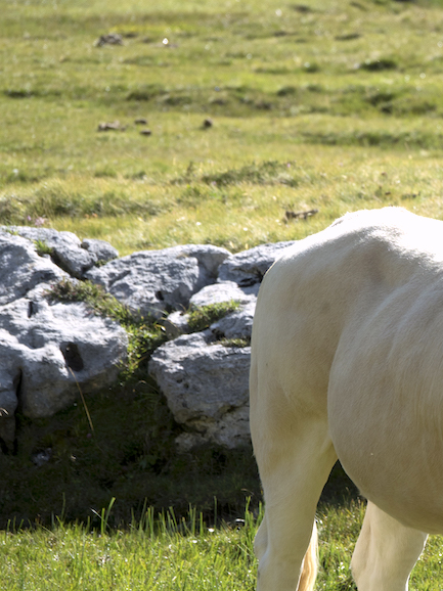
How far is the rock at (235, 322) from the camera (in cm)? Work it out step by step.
Edge pixels: (209, 327), (252, 327)
Actual size ≈ 14.5 cm
Size in the image = 252 - 209 = 43 px
Focal length ≈ 9050 px
Distance = focal length × actual size / size in the image = 9050 × 14.5 / 43 = 3051.7 cm
